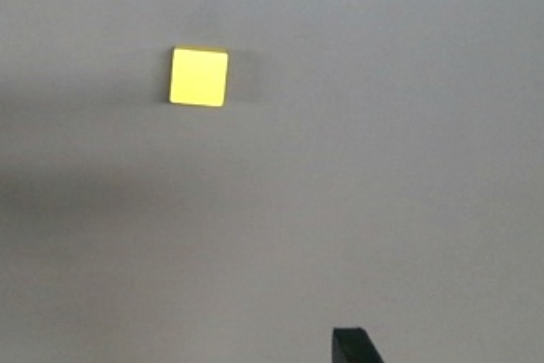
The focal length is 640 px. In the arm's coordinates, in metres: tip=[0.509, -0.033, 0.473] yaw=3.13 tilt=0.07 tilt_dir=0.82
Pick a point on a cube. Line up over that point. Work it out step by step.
Cube: at (201, 77)
Where the gripper would land: (192, 95)
Gap right in the picture ≈ 0.009 m
Gap up in the picture ≈ 0.017 m
Picture right, in the arm's axes = (cos(yaw), sin(yaw)) = (cos(3.13), sin(3.13)) = (-1.000, 0.012)
Picture up, in the arm's axes = (-sin(yaw), cos(yaw)) = (-0.012, -1.000)
Move = gap right * picture right + gap up * picture up = 0.009 * (-1.000, 0.012) + 0.017 * (-0.012, -1.000) = (-0.009, -0.017) m
New position = tip + move = (0.509, -0.033) + (-0.009, -0.017) = (0.500, -0.050) m
Length of the move = sqrt((-0.009)^2 + (-0.017)^2) = 0.019 m
Lined up before moving (within 0.02 m)? 0.019 < 0.02, so yes
